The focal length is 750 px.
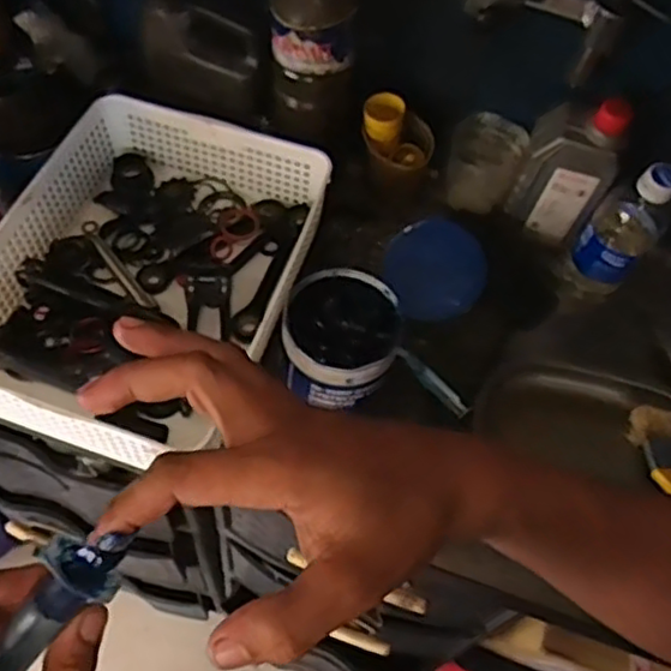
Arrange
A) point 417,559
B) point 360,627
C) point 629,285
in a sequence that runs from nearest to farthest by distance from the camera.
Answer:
point 417,559 < point 629,285 < point 360,627

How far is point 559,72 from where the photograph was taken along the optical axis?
0.676 m

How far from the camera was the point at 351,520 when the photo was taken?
296 mm

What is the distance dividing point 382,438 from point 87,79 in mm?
649

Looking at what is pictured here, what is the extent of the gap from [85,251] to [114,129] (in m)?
0.135

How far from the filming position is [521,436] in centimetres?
67.8

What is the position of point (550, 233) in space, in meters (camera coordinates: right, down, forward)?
(0.218, -0.104, 0.776)

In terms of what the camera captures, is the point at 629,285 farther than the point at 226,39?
Yes

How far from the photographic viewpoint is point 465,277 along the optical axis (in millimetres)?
741

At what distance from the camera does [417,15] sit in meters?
0.673

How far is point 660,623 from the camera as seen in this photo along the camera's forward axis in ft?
1.252

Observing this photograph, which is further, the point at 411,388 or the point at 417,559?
the point at 411,388

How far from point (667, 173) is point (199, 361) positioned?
0.497 metres

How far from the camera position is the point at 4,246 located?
644 mm

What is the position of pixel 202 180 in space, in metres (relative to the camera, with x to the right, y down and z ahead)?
(-0.137, -0.159, 0.773)

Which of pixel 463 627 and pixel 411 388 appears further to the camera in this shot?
pixel 463 627

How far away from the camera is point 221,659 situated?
28.5 cm

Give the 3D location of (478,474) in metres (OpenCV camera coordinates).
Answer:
(0.060, 0.059, 0.320)

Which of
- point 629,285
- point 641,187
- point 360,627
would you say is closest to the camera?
point 641,187

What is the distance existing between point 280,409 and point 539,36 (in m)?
0.479

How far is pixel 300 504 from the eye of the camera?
0.982 ft

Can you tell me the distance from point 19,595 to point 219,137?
20.49 inches
